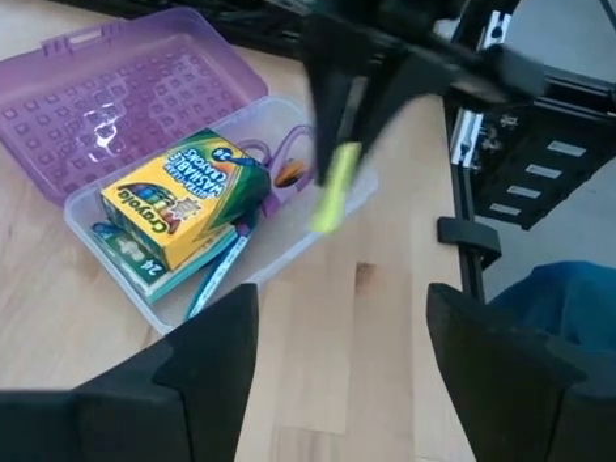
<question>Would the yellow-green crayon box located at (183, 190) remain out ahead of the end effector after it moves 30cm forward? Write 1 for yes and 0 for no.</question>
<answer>0</answer>
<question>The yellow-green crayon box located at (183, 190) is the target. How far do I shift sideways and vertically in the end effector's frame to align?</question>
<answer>Left 9.8cm; down 2.0cm.</answer>
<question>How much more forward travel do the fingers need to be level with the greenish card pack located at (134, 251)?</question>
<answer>16.4cm.</answer>
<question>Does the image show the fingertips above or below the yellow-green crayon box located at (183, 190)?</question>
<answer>Below.</answer>
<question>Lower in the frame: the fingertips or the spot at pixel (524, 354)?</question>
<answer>The spot at pixel (524, 354).</answer>
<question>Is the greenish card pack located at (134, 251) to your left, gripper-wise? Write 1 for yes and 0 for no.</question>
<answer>1</answer>
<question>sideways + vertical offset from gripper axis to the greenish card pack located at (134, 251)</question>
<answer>Left 12.6cm; down 5.5cm.</answer>
